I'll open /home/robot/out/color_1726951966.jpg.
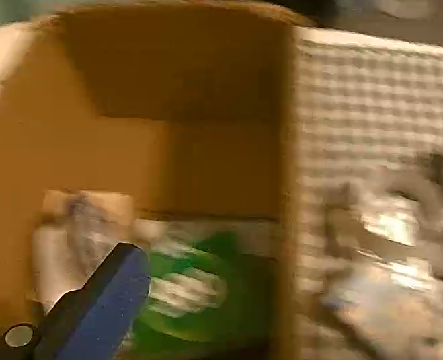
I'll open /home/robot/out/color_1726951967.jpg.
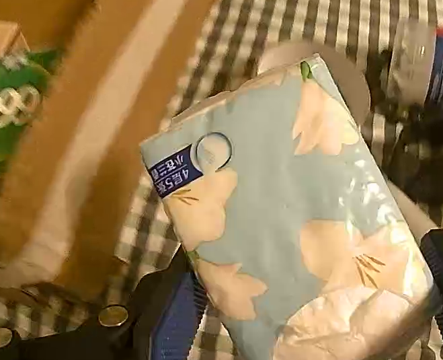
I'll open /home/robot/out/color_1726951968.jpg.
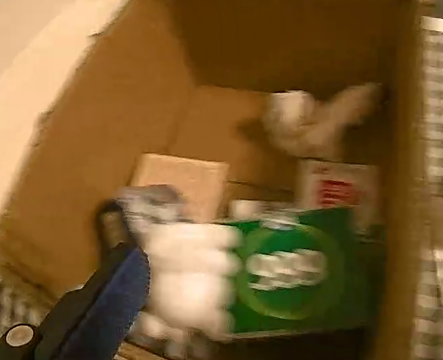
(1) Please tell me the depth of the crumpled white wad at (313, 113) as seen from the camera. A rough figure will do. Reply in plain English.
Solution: In camera coordinates, the crumpled white wad at (313, 113) has a depth of 13 inches.
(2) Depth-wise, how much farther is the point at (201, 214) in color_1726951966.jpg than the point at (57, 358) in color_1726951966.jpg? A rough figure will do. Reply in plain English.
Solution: The extra depth of the point at (201, 214) in color_1726951966.jpg over the point at (57, 358) in color_1726951966.jpg is 11 inches.
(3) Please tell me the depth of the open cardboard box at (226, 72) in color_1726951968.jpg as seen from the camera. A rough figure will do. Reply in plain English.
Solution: The open cardboard box at (226, 72) in color_1726951968.jpg appears at a camera distance of 15 inches.
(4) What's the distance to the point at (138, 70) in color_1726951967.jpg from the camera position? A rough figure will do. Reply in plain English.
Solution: The range from the camera to the point at (138, 70) in color_1726951967.jpg is 7 inches.
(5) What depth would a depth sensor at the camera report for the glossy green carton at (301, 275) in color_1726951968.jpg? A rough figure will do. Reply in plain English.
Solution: Along the camera's viewing axis, the glossy green carton at (301, 275) in color_1726951968.jpg is 9 inches out.
